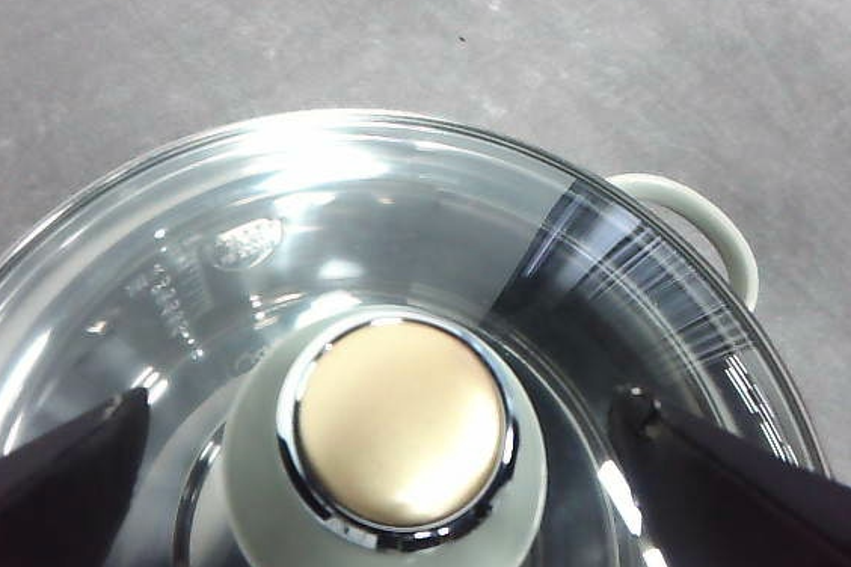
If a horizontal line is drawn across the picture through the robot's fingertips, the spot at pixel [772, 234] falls above it.
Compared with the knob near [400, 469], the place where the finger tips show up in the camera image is higher.
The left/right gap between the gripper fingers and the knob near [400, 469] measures 0.4 cm right.
